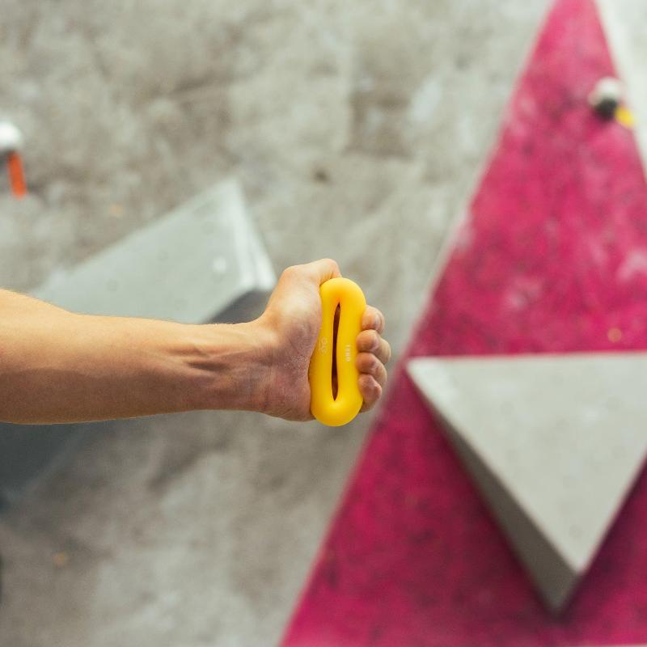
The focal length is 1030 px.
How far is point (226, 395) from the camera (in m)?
0.698
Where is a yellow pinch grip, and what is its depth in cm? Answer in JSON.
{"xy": [344, 354], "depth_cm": 71.9}
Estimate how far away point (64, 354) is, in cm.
65.8
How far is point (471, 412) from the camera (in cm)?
106.6
